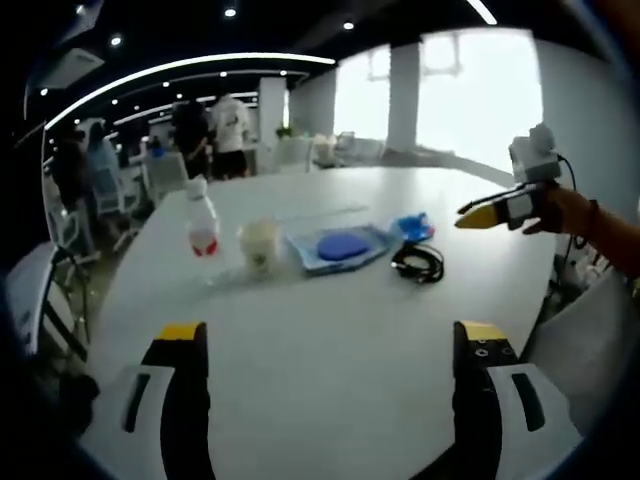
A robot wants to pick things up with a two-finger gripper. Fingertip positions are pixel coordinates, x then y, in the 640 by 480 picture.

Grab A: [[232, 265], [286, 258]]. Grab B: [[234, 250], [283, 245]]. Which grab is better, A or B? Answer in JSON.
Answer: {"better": "B", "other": "slips"}

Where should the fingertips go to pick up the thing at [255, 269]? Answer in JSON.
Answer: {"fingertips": [[234, 249], [284, 242]]}

